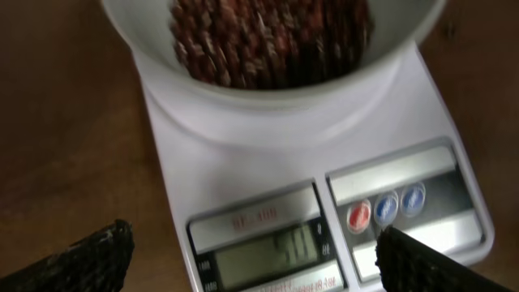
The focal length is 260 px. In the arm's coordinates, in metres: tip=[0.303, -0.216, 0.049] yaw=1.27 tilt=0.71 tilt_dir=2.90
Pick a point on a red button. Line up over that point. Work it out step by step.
Red button: at (359, 212)
Going straight down, the gripper lands at: (261, 232)
Error right in the image ≈ 0.049 m
Error up in the image ≈ 0.010 m
Image right, in the arm's axes = (cos(yaw), sin(yaw)) = (cos(1.27), sin(1.27)) = (0.296, 0.955)
Image up, in the arm's axes = (-sin(yaw), cos(yaw)) = (-0.955, 0.296)
Move = error right · image right + error up · image up = 0.049 · (0.296, 0.955) + 0.010 · (-0.955, 0.296) = (0.005, 0.050) m
Goal = tip + move = (0.303, -0.216) + (0.005, 0.050) = (0.308, -0.166) m
Length of the move = √(0.005² + 0.050²) = 0.050 m
Already lined up (within 0.02 m)? 0.050 ≥ 0.02, so no
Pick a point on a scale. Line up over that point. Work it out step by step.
Scale: at (289, 191)
Going straight down, the gripper lands at: (261, 232)
Error right in the image ≈ 0.014 m
Error up in the image ≈ 0.020 m
Image right, in the arm's axes = (cos(yaw), sin(yaw)) = (cos(1.27), sin(1.27)) = (0.296, 0.955)
Image up, in the arm's axes = (-sin(yaw), cos(yaw)) = (-0.955, 0.296)
Move = error right · image right + error up · image up = 0.014 · (0.296, 0.955) + 0.020 · (-0.955, 0.296) = (-0.015, 0.019) m
Goal = tip + move = (0.303, -0.216) + (-0.015, 0.019) = (0.288, -0.197) m
Length of the move = √((-0.015)² + 0.019²) = 0.024 m
Already lined up (within 0.02 m)? 0.024 ≥ 0.02, so no
